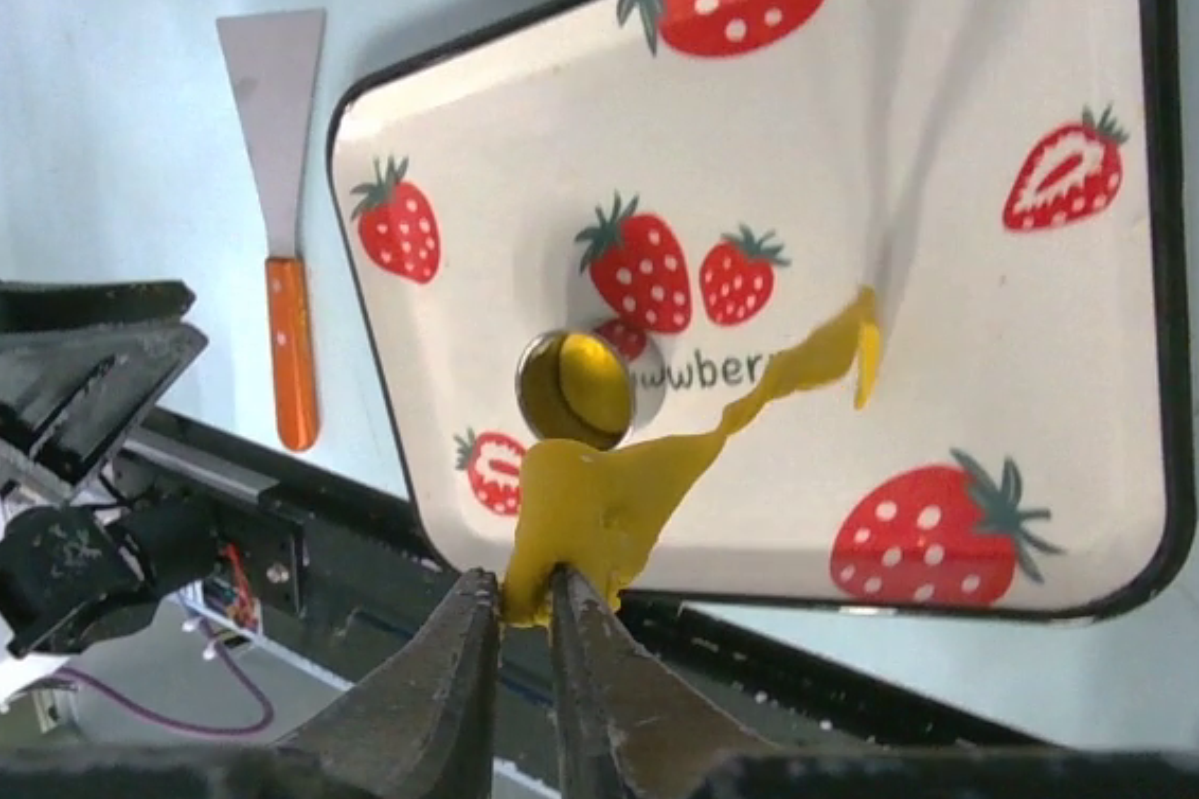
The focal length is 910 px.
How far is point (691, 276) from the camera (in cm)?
38.8
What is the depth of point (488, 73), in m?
0.406
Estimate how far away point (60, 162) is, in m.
0.620
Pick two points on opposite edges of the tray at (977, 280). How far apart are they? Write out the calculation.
Physical span ≈ 35.6 cm
Edges: (356, 291), (1183, 291)
Span in the image = 1183 - 356 = 827 px
